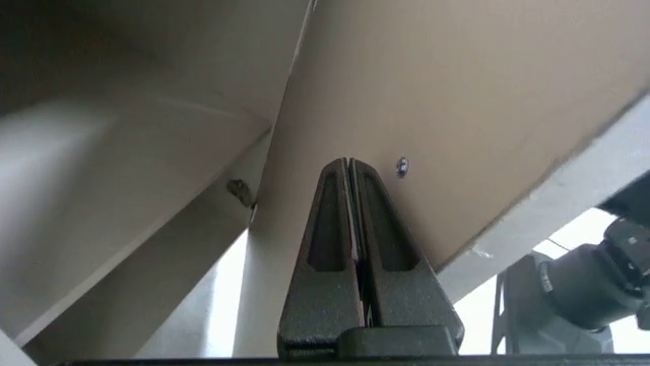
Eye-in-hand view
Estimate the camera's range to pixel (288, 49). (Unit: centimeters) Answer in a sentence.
I'd estimate 44.1cm.

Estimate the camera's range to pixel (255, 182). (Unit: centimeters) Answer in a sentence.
I'd estimate 60.0cm.

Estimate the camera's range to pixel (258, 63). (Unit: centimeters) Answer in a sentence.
I'd estimate 46.6cm.

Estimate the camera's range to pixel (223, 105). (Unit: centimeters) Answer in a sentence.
I'd estimate 50.2cm.

